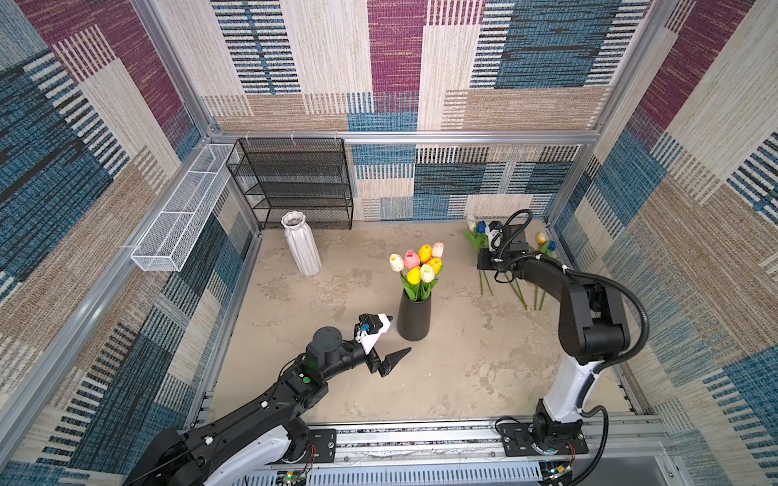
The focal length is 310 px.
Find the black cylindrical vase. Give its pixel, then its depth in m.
(417, 314), 0.886 m
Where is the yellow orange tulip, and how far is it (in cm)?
(425, 251), 72.2 cm
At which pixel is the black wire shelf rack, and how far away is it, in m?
(320, 192), 1.173 m
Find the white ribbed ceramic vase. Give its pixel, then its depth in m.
(313, 264), 1.043 m
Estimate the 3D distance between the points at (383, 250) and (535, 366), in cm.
61.7
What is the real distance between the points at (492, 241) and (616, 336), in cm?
44.0
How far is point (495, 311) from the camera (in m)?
0.99
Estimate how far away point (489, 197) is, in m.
1.21
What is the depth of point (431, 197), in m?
1.21
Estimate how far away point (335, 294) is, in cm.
102.9
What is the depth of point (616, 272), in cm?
93.1
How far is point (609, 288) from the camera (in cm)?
53.7
